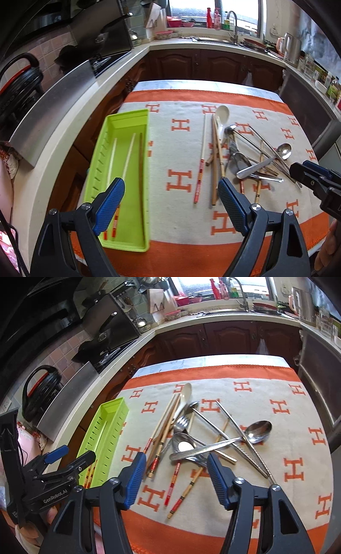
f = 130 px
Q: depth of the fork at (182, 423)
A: 11.1 in or so.
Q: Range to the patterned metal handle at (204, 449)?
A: Roughly 8.9 in from the viewpoint.
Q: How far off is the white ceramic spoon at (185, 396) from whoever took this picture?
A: It's roughly 13.4 in from the lens.
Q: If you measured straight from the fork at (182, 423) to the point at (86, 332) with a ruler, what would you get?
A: About 47.5 in apart.
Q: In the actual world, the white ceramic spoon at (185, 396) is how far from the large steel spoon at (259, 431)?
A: I'd say 8.0 in.
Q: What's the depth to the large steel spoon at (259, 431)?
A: It's about 8.2 in away.
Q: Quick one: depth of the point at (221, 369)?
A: About 14.7 in.
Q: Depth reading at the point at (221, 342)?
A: About 29.1 in from the camera.
